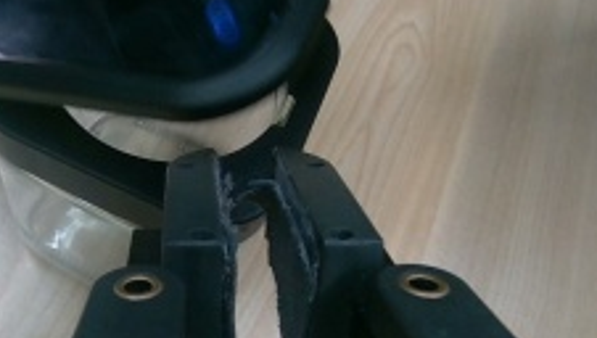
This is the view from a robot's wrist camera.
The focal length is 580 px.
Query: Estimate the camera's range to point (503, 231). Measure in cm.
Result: About 24.5 centimetres.
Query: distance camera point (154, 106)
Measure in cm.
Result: About 11.3 centimetres.
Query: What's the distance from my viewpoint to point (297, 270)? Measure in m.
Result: About 0.085 metres.
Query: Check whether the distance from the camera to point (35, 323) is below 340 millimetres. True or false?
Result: True.
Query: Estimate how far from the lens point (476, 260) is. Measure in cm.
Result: About 23.4 centimetres.
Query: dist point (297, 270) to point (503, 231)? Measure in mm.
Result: About 180 millimetres.
